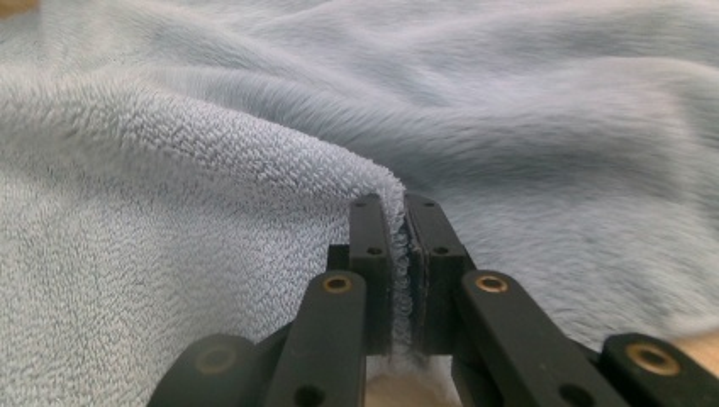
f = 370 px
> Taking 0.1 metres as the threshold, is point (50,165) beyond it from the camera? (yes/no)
Yes.
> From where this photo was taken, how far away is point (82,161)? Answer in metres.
0.154 metres.
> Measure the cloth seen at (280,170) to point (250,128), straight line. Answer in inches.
0.8 inches.
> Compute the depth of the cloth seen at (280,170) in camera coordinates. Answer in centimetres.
12.7 centimetres.
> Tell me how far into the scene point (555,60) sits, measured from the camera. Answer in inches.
7.2 inches.
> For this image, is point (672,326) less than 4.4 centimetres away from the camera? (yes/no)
No.
